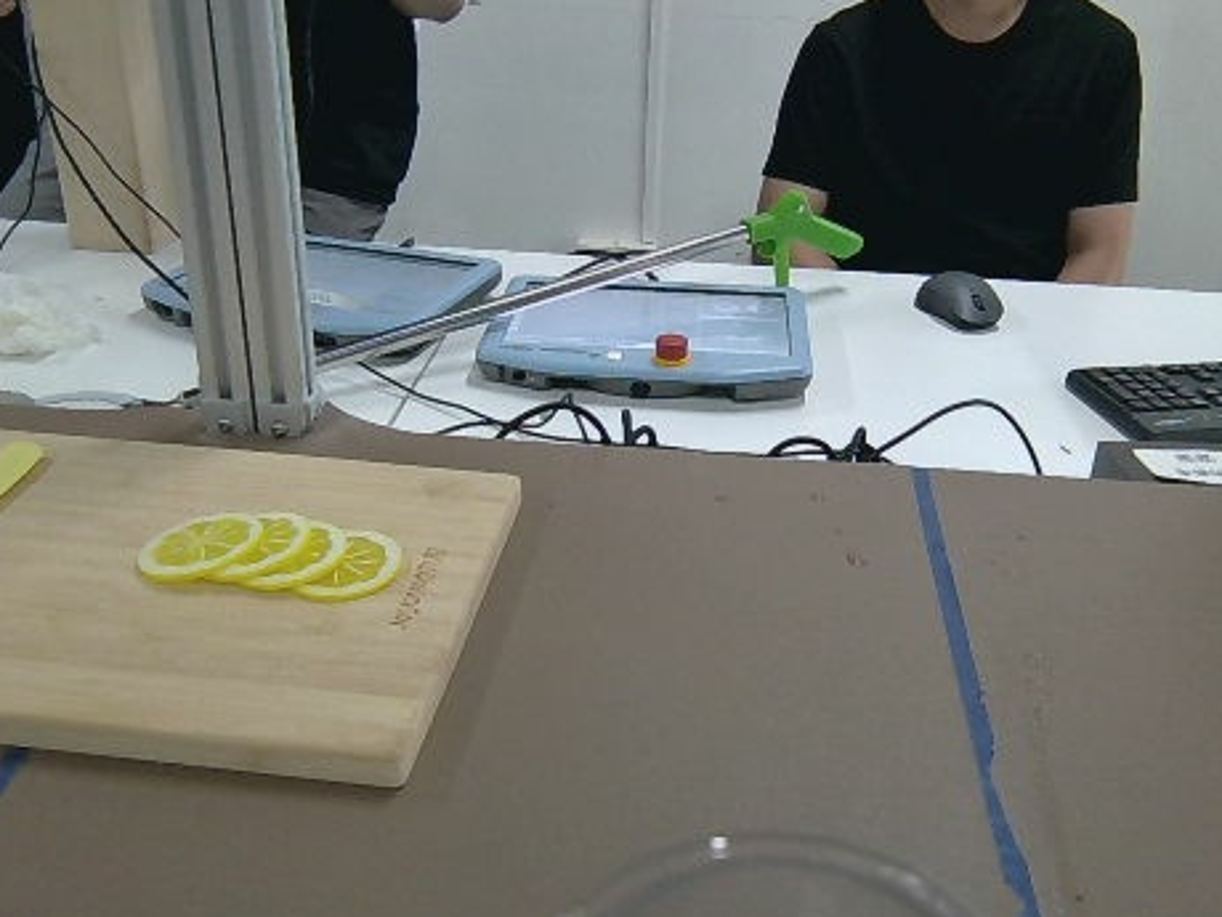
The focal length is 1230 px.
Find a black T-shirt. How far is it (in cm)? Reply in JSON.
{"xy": [949, 150], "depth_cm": 161.1}
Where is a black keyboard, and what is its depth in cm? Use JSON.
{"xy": [1156, 402], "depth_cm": 106.9}
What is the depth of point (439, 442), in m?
0.75
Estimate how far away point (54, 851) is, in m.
0.45
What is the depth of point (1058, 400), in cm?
111.1
